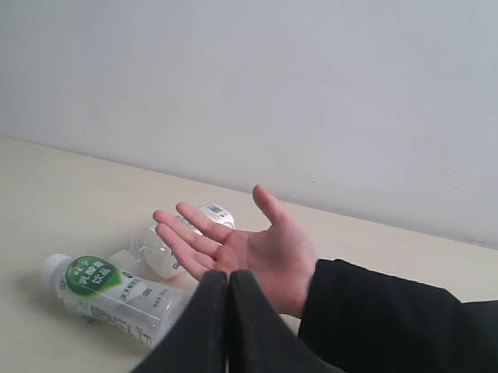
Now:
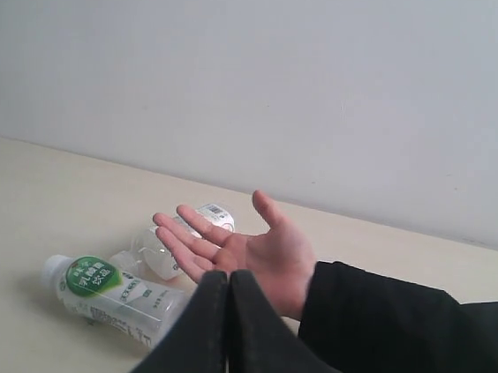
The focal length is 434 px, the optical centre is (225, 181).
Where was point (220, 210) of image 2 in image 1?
[220, 209]
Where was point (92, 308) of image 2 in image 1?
[92, 307]
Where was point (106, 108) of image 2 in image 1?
[106, 106]
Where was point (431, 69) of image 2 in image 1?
[431, 67]
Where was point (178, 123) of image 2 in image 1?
[178, 122]
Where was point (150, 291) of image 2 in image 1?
[150, 290]
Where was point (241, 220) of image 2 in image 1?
[241, 219]
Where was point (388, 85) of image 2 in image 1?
[388, 84]
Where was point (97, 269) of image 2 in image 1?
[97, 268]
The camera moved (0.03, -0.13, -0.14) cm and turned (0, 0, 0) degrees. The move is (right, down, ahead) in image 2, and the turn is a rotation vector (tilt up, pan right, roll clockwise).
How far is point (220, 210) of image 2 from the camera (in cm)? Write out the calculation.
Match in image 1: (220, 209)
Lens distortion: small
Without the rotation = (220, 209) rotated by (0, 0, 0) degrees = (220, 209)
Shift in y = 209 - 210 = -1 px, too small to triangulate
Depth ≈ 61.9 cm
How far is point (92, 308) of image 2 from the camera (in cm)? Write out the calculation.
Match in image 1: (92, 307)
Lens distortion: small
Without the rotation = (92, 307) rotated by (0, 0, 0) degrees = (92, 307)
Shift in y = 307 - 308 = -1 px, too small to triangulate
Depth ≈ 45.7 cm
